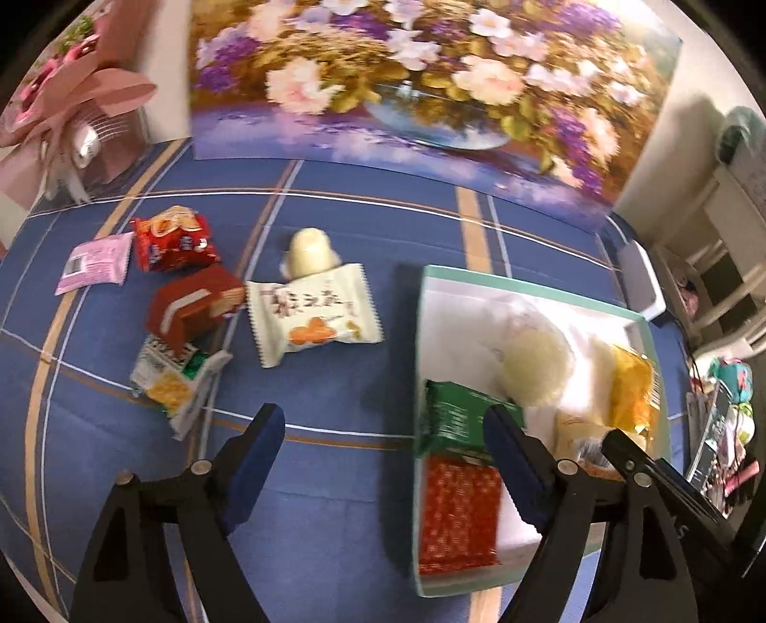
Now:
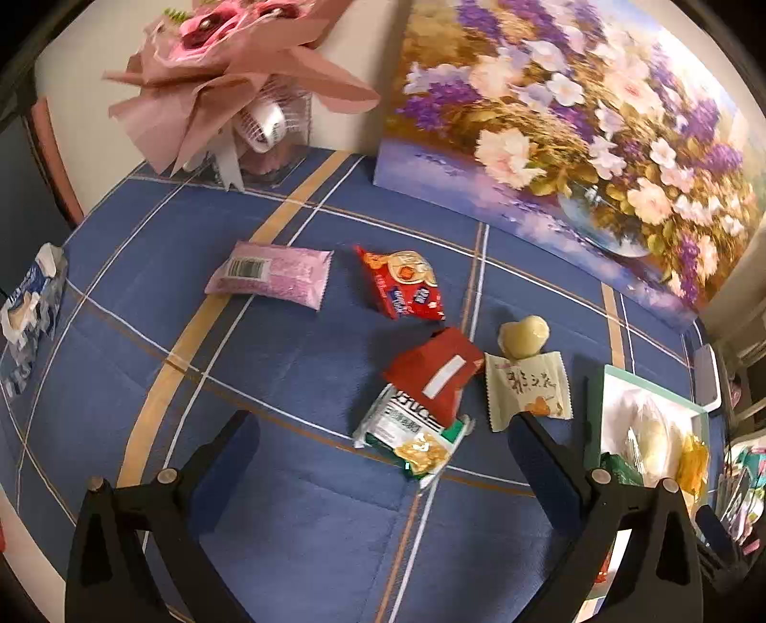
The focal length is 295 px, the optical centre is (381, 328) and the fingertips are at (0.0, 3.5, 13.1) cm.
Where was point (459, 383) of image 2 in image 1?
[188, 315]
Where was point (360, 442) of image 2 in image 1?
[137, 391]
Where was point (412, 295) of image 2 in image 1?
[177, 245]
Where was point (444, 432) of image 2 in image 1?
[186, 369]
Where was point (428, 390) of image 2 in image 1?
[163, 328]
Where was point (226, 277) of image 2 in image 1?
[64, 277]
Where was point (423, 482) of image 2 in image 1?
[173, 423]
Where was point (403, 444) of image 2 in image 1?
[153, 385]
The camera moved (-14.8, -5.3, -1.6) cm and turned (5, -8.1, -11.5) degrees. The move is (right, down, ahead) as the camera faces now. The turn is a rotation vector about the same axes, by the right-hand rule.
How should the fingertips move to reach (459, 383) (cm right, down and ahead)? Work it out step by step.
Same point in image 1: (188, 315)
Lens distortion: too large to triangulate
Estimated depth ~ 18.6 cm
Right of the camera ~ 5.1 cm
Down from the camera ~ 3.6 cm
From the fingertips = (right, down, depth) - fingertips = (5.1, 3.6, 18.6) - (0.0, 3.5, 13.1) = (5.1, 0.1, 5.5) cm
Would the fingertips close on that exact spot? no
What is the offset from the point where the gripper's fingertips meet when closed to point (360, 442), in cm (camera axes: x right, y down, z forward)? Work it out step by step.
Same point in image 1: (137, 391)
Lens distortion: too large to triangulate
Estimated depth ~ 19.2 cm
Right of the camera ~ -1.5 cm
Down from the camera ~ 7.8 cm
From the fingertips = (right, down, depth) - fingertips = (-1.5, 7.8, 19.2) - (0.0, 3.5, 13.1) = (-1.5, 4.3, 6.1) cm
Would the fingertips close on that exact spot? no
